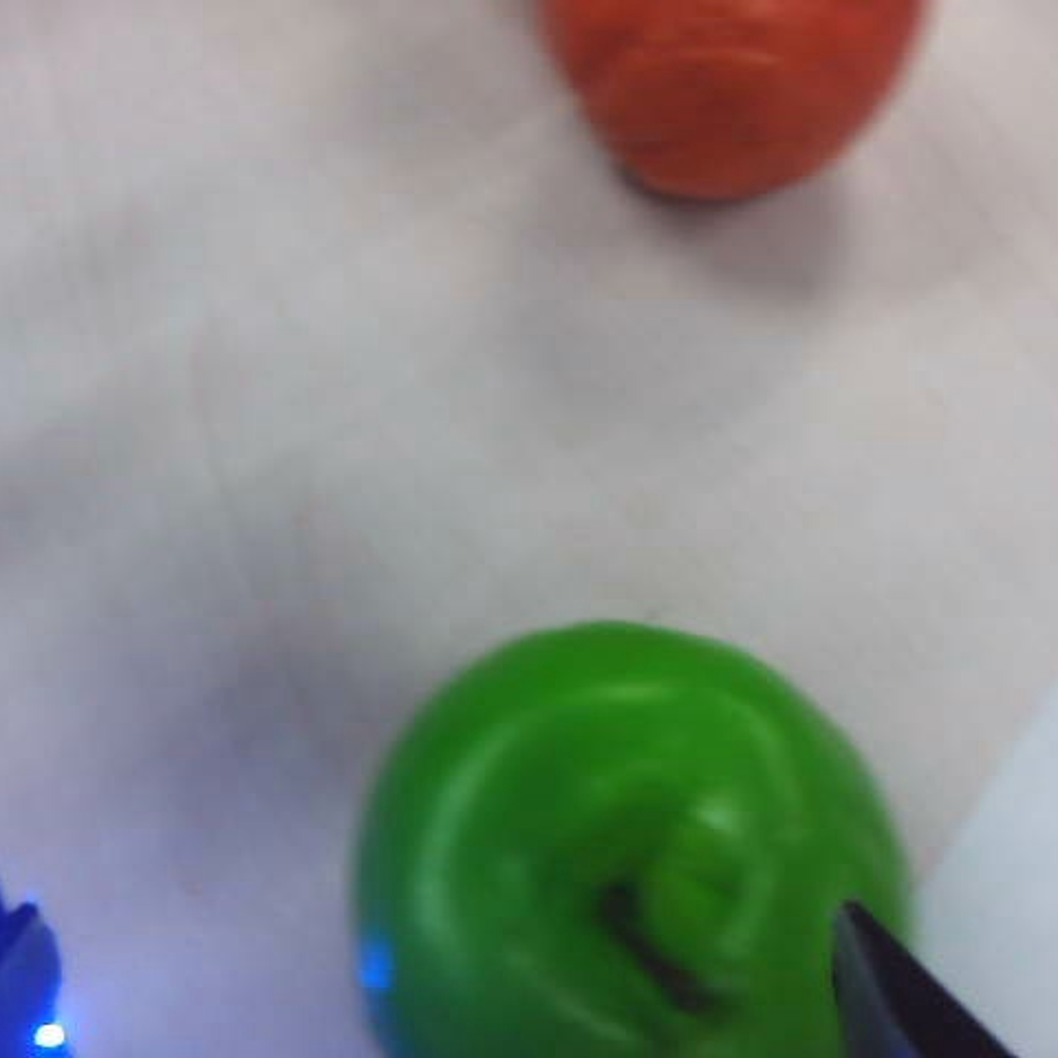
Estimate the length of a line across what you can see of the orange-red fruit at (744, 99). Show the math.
Actual size ≈ 5.5 cm
Opposite edges: (583, 99), (882, 99)
Apparent size = 882 − 583 = 299 px
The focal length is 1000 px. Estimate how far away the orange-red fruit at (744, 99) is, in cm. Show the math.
Distance = focal length × actual size / apparent size = 1000 × 5.5 / 299 = 18.4 cm
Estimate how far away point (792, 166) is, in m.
0.194
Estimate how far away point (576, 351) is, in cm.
22.1
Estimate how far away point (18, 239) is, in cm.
23.9
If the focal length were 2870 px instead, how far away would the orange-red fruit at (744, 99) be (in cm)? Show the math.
Distance = focal length × actual size / apparent size = 2870 × 5.5 / 299 = 52.8 cm
